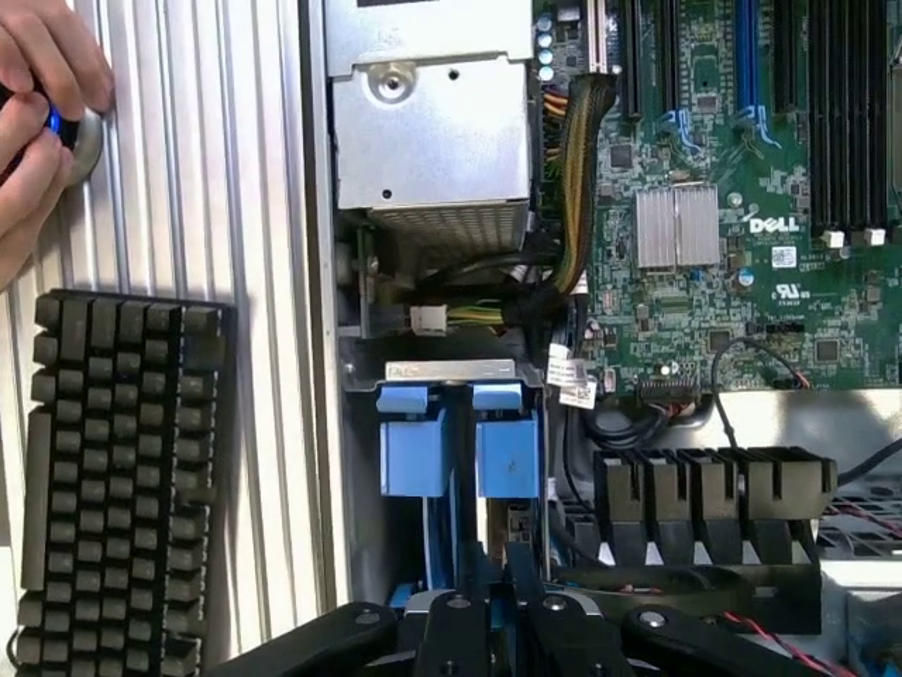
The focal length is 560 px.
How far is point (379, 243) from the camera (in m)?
0.210
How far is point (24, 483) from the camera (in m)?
0.376
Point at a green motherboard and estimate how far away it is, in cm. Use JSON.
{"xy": [825, 306], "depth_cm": 30.0}
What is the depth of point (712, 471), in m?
0.240
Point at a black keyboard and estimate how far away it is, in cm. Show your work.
Pixel: (130, 426)
Edges: (27, 481), (212, 495)
Size in pixels = √((212 - 27)² + (495 - 481)²) = 186 px
Actual size ≈ 11.7 cm
Distance = focal length · actual size / size in pixels = 560 · 11.7 / 186 = 35.2 cm
